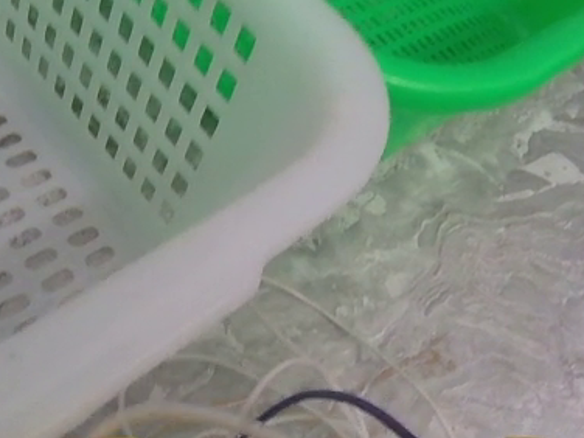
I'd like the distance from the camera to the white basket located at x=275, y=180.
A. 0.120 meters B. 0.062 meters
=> A
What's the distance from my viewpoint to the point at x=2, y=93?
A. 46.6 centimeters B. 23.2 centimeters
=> B
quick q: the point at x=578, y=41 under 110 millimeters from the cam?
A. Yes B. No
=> B
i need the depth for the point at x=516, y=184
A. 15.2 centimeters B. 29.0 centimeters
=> B
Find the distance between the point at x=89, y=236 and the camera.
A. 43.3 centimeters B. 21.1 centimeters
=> B
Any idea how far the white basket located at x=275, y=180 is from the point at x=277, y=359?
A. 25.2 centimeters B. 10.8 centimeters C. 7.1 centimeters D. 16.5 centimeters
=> B
